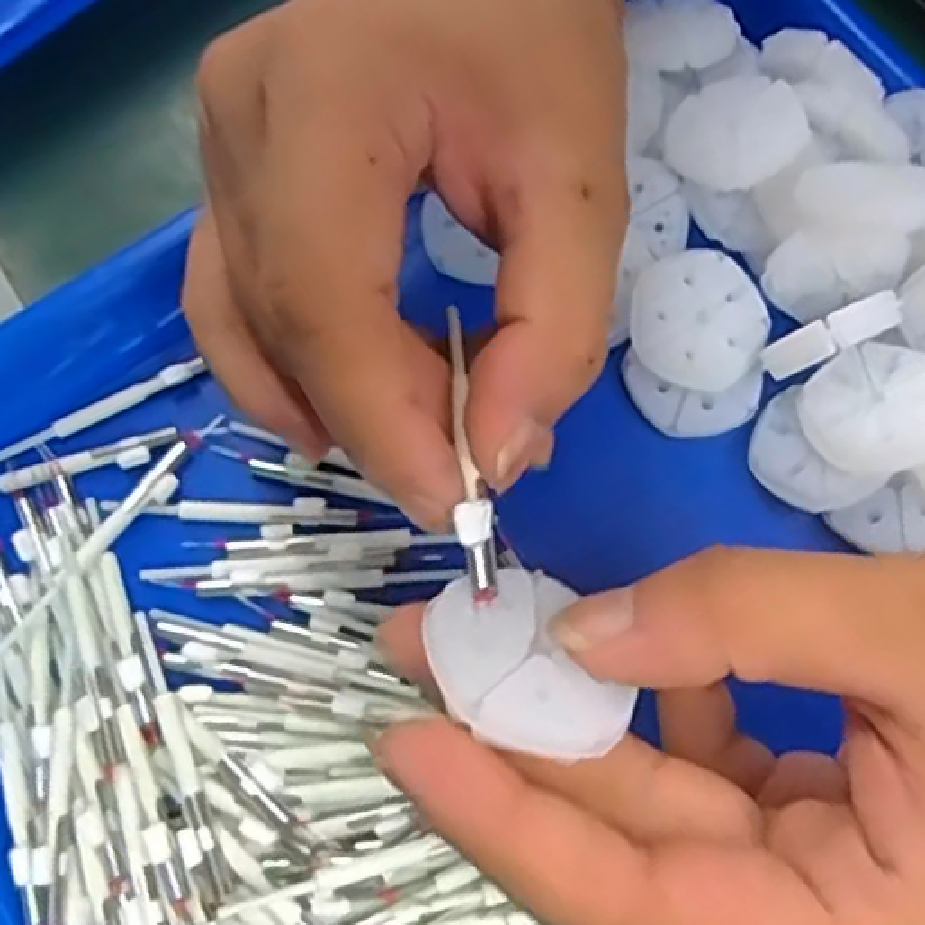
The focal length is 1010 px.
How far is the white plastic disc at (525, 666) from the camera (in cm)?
17.1
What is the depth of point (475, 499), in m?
0.190
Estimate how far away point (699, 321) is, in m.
0.275
